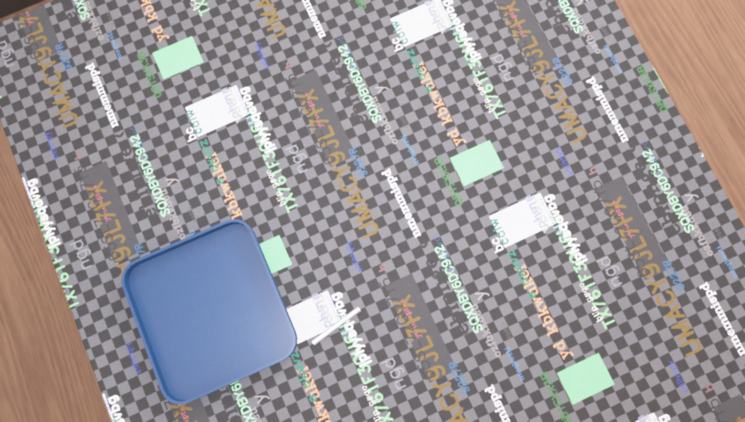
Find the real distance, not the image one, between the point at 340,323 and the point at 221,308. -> around 17.3cm
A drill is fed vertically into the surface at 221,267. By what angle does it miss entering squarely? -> around 0 deg
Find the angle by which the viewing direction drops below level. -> around 79 deg
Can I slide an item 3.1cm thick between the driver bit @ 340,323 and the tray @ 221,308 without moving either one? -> no
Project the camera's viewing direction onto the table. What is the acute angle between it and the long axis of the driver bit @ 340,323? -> around 56 deg
